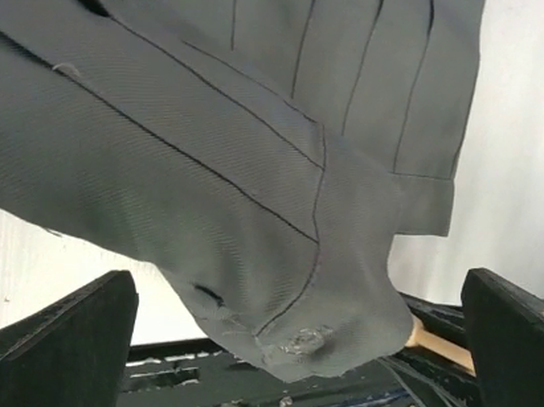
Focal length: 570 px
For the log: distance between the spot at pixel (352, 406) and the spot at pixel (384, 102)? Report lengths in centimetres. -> Roughly 23.1 centimetres.
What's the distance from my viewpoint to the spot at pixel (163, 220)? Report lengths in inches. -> Close to 6.5 inches.
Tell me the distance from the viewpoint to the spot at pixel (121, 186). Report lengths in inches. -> The depth is 6.4 inches.
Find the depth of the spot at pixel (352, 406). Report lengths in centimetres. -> I'd say 43.2 centimetres.
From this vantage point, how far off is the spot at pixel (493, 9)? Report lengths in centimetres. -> About 38.8 centimetres from the camera.
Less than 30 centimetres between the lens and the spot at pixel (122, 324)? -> yes
